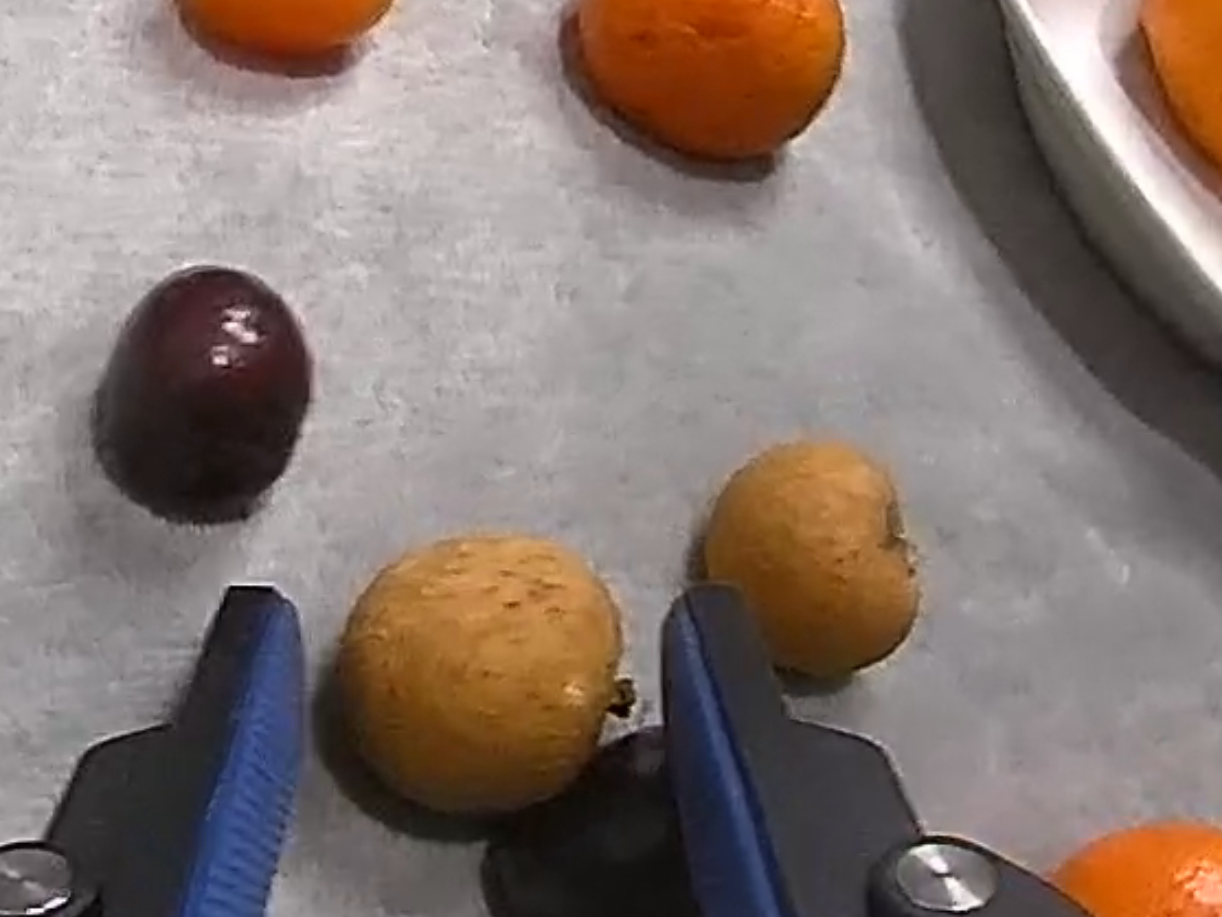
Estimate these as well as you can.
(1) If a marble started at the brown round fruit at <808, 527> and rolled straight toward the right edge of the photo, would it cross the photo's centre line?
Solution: no
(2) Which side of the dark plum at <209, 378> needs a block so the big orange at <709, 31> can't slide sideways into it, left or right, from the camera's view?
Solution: right
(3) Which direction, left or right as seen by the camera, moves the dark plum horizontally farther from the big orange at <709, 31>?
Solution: left
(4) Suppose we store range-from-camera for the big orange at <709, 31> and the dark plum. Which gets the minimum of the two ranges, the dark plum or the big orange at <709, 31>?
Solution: the dark plum
